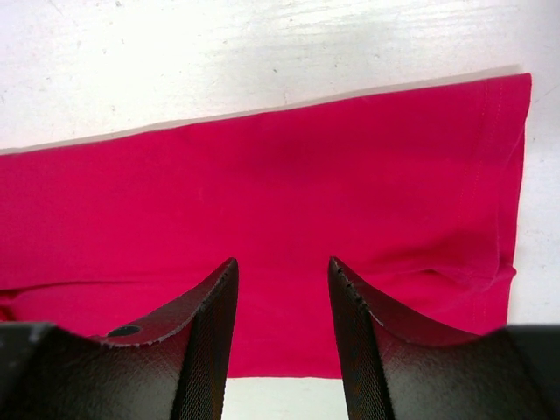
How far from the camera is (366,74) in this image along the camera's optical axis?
0.194m

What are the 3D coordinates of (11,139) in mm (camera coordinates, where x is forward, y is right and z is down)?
(244, -198, -55)

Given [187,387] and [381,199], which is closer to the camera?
[187,387]

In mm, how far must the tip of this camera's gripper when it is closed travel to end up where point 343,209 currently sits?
93

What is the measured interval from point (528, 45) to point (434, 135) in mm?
62

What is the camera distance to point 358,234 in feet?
0.778

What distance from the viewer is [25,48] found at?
0.703 feet

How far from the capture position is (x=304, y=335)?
0.286 metres

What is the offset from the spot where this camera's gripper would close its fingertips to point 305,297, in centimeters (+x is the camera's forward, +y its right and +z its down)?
(11.9, 1.6, 4.6)

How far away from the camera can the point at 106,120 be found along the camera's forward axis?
8.98 inches

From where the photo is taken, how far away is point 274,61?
0.198 meters

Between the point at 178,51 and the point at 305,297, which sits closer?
the point at 178,51

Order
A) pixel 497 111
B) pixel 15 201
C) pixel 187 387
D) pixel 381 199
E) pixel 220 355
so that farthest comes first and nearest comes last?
pixel 15 201, pixel 381 199, pixel 497 111, pixel 220 355, pixel 187 387

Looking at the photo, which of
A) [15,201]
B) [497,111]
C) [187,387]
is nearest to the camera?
[187,387]

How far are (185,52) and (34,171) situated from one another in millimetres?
148

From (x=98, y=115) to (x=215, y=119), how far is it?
0.266ft

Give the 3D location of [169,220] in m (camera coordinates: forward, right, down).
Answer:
(0.253, -0.087, 0.004)

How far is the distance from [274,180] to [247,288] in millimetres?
94

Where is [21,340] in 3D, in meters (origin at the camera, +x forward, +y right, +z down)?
(0.033, -0.026, 0.012)

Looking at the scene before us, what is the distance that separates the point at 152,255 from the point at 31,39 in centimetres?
16.1

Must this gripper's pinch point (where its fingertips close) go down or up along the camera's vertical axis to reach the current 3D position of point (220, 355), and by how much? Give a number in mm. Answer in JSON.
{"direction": "down", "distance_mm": 25}

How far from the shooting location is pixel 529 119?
19.2cm

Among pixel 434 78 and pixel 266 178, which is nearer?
pixel 434 78

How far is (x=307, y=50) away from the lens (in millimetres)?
193

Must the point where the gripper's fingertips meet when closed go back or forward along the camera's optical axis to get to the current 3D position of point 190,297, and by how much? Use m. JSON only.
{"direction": "back", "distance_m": 0.048}

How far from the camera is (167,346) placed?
0.062m
